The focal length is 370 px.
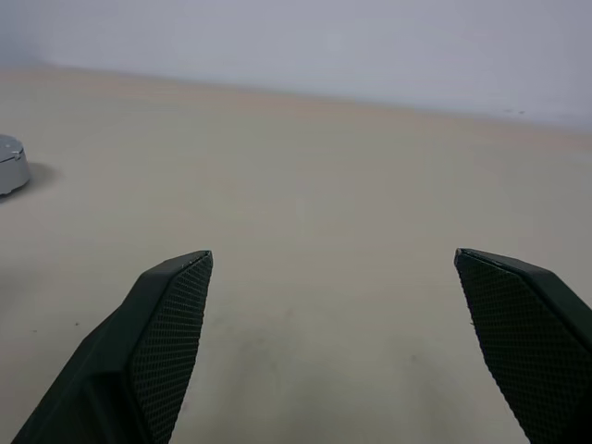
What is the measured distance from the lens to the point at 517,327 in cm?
7.6

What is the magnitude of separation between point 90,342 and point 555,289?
8.8 centimetres

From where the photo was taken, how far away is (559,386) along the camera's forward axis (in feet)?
0.211

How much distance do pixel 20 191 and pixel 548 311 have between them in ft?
1.181

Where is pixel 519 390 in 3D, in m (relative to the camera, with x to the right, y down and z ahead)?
(0.047, 0.035, 0.075)

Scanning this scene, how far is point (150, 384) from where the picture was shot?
2.51 inches

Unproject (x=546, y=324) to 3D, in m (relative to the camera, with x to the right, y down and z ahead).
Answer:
(0.047, 0.019, 0.067)

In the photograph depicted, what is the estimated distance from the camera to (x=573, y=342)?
0.062 m

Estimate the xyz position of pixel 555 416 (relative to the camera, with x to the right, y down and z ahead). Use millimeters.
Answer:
(48, 35, 65)

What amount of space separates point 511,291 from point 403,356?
0.070 m

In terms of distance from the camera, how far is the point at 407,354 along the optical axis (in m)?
0.137

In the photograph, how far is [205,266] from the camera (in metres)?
0.099

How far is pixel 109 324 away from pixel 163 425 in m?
0.022

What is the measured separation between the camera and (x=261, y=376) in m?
0.140

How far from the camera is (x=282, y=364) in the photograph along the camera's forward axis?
0.147 m

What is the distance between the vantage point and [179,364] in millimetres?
77
